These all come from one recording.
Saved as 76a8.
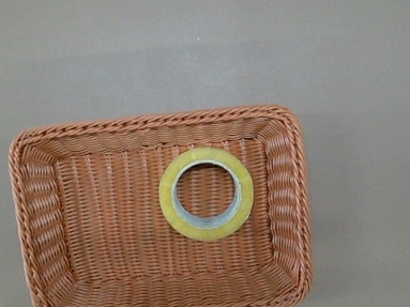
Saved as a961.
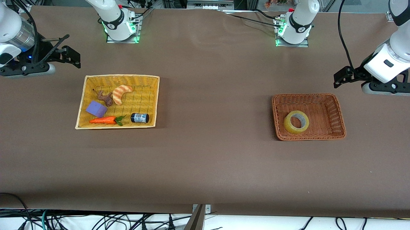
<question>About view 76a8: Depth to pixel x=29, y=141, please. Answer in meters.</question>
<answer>0.477</answer>
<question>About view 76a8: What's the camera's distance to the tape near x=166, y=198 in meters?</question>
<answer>0.487</answer>
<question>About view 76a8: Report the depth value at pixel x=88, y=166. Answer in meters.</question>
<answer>0.533</answer>
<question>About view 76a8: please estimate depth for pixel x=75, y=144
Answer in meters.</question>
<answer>0.503</answer>
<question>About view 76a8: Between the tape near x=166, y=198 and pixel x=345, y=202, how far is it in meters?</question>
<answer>0.241</answer>
